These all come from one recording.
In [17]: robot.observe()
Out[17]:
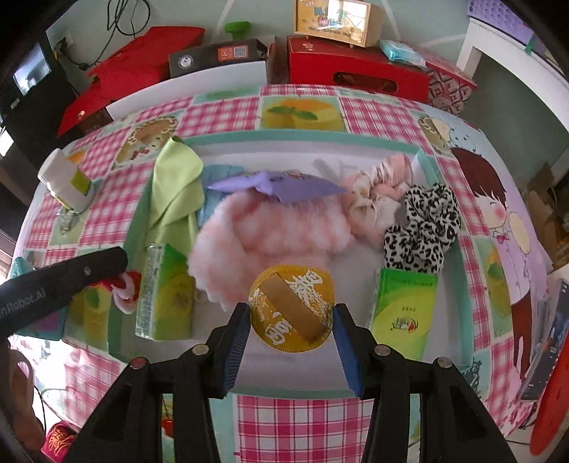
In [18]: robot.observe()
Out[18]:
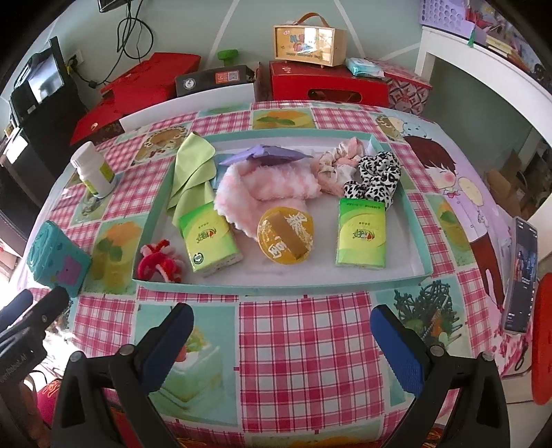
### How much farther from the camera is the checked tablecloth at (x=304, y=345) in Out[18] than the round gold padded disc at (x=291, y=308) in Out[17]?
5.1 cm

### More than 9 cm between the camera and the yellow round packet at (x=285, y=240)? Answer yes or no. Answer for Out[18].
Yes

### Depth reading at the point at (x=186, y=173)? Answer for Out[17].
~17.1 cm

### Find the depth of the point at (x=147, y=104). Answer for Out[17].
~32.8 cm

